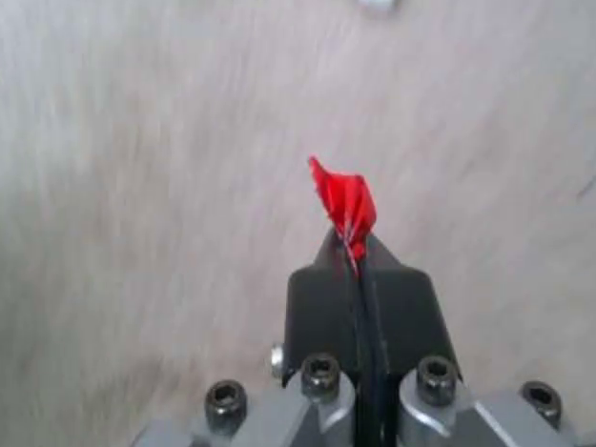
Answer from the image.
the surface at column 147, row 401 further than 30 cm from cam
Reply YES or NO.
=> NO
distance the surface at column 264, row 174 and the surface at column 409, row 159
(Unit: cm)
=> About 7.9 cm, straight-line.
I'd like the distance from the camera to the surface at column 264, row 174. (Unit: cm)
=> About 26.0 cm from the camera.
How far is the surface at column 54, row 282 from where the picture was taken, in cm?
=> It's 24.6 cm away.
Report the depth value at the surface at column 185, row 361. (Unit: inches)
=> I'd estimate 9.1 in.
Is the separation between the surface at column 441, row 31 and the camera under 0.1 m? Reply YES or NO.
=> NO
